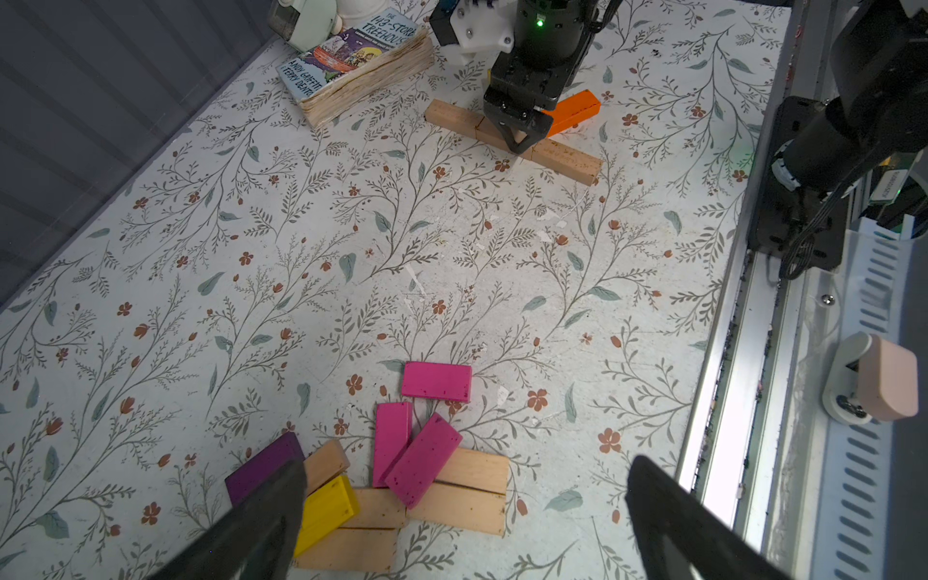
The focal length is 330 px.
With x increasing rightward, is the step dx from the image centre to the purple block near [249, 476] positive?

no

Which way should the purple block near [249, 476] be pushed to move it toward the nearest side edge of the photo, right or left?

left

